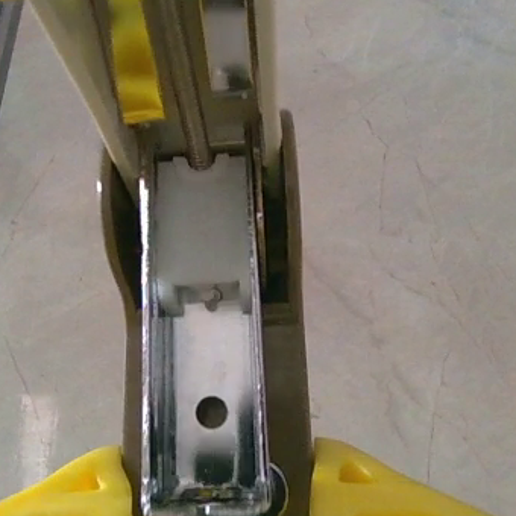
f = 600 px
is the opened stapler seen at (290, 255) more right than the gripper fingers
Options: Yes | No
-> Yes
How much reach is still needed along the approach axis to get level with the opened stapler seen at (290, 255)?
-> 1.1 centimetres.
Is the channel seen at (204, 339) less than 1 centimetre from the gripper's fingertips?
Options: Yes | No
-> No
